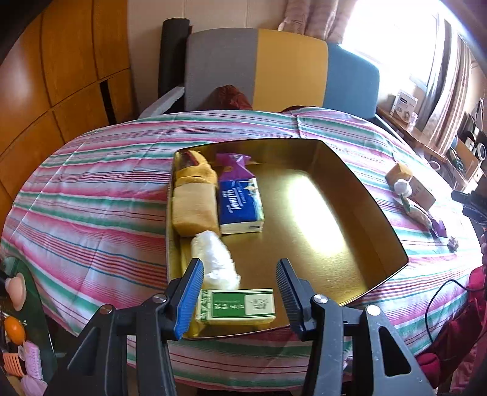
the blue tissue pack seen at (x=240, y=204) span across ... 5.2 centimetres
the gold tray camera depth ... 26.4 centimetres
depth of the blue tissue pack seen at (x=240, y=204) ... 23.4 centimetres
